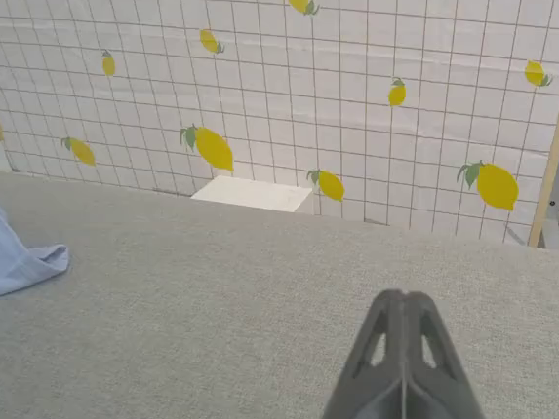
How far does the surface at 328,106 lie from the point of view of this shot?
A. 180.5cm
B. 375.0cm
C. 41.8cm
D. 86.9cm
D.
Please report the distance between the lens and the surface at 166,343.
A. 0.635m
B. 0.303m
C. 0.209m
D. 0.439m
B.
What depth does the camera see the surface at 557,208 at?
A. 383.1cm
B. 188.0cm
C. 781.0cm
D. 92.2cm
D.
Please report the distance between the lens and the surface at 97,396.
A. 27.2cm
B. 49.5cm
A.
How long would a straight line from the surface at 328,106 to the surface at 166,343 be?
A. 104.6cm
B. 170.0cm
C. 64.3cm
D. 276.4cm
C.
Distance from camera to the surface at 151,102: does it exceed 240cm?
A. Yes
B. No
B.
